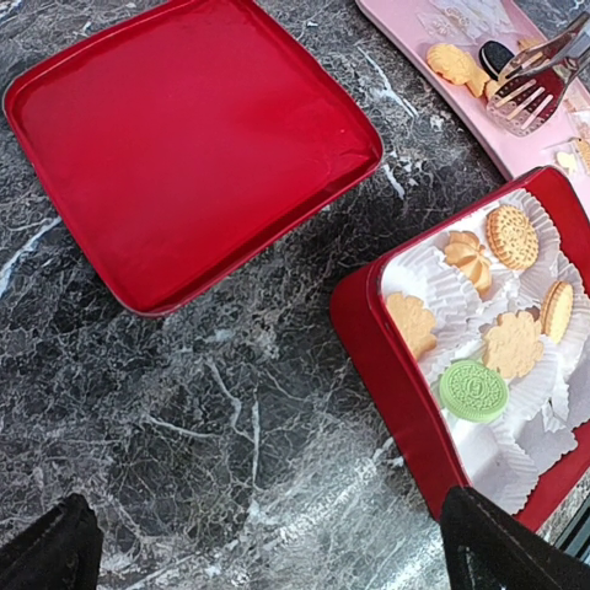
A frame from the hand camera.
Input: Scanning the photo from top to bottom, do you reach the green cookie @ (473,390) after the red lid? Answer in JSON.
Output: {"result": "yes"}
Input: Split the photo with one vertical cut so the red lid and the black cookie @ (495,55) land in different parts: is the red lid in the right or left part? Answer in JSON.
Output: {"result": "left"}
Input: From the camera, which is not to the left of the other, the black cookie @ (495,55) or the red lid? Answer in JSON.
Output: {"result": "the black cookie"}
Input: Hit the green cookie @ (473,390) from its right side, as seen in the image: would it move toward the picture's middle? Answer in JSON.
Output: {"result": "yes"}
